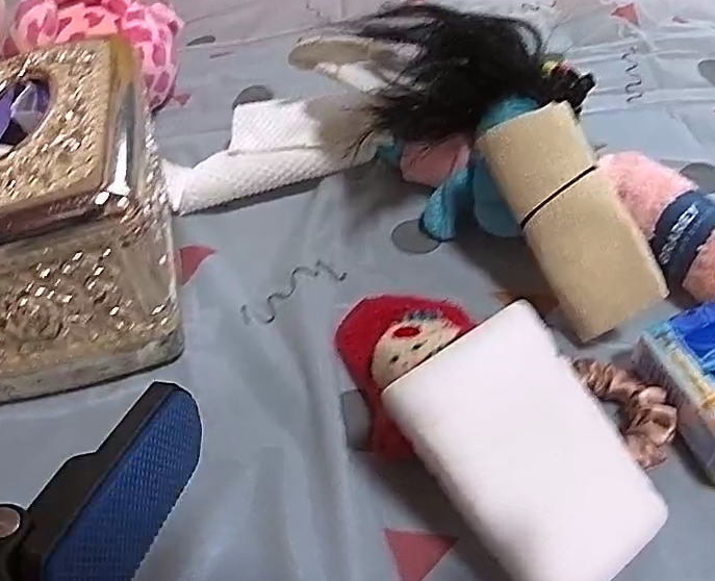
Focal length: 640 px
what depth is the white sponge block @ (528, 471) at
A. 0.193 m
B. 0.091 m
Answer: A
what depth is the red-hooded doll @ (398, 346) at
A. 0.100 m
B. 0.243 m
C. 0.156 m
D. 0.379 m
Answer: B
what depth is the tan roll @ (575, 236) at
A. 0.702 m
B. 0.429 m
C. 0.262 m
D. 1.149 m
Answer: C
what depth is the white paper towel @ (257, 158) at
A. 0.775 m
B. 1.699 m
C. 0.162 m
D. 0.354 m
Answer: D
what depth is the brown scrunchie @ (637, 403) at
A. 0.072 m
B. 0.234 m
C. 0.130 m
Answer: B
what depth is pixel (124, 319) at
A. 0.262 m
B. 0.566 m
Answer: A
